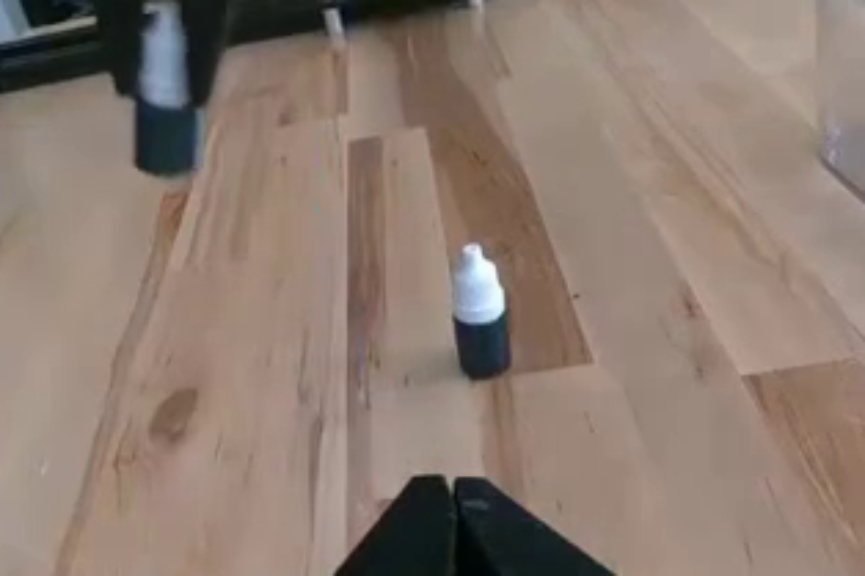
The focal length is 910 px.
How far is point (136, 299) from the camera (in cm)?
41.4
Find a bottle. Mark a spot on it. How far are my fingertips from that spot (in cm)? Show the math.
Where the fingertips would meet: at (444, 512), depth ≈ 10.9 cm
Bottle: at (483, 332), depth ≈ 30.9 cm
Ahead = object depth - fingertip depth = 30.9 - 10.9 = 20.0 cm
Right of the fingertips ≈ 3.3 cm
Down from the fingertips ≈ -2.8 cm
Distance = √(ahead² + right² + down²) = √(20.0² + 3.3² + (-2.8)²) = 20.5 cm
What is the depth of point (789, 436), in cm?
27.0
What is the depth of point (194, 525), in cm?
29.0
